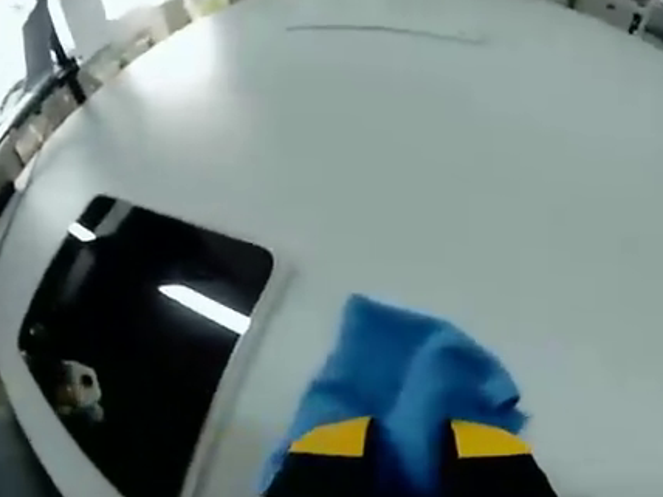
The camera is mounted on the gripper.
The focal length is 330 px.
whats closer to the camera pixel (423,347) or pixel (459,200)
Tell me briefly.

The nearer one is pixel (423,347).

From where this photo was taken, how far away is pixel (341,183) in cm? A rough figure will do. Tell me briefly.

20 centimeters.

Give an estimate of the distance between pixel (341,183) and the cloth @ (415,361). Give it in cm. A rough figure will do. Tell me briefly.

Approximately 13 centimeters.

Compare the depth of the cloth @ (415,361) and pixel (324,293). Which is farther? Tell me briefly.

The farther one is pixel (324,293).

